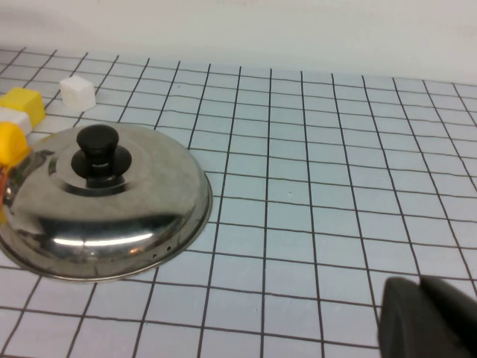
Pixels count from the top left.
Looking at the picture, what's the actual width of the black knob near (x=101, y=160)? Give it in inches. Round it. 2 inches
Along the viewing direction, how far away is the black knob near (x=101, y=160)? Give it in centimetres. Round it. 41 centimetres
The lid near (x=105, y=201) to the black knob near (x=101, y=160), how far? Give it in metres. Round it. 0.04 metres
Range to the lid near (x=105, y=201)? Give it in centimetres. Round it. 40 centimetres
